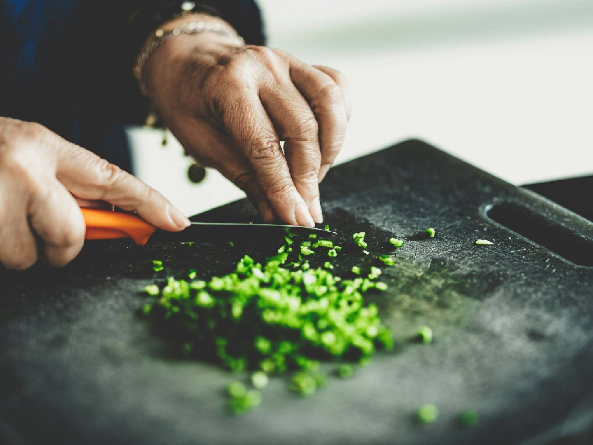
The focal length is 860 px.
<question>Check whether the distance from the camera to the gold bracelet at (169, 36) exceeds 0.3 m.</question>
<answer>Yes</answer>
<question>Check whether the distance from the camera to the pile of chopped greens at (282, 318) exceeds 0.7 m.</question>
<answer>No</answer>
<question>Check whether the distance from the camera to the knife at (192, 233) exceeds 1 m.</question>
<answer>No</answer>
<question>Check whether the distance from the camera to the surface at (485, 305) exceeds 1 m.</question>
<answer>No</answer>
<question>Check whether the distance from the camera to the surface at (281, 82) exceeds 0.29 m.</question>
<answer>Yes</answer>
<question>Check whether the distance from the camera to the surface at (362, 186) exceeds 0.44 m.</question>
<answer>Yes</answer>
